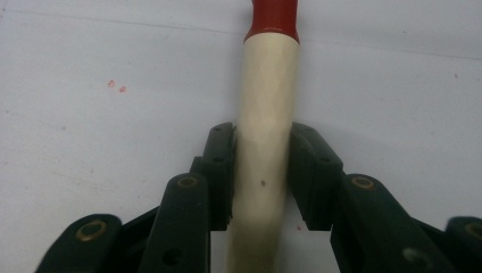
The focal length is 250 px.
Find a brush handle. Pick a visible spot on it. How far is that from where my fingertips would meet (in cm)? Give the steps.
Where the fingertips would meet: pixel (260, 150), depth ≈ 11.2 cm
Brush handle: pixel (267, 137), depth ≈ 8.5 cm
Ahead = object depth − fingertip depth = 8.5 − 11.2 = -2.7 cm
Right of the fingertips ≈ 0.1 cm
Down from the fingertips ≈ -0.6 cm
Total distance = √(ahead² + right² + down²) = √((-2.7)² + 0.1² + (-0.6)²) = 2.8 cm
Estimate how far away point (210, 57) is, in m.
0.12
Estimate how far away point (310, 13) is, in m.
0.12
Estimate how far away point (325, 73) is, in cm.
11.7
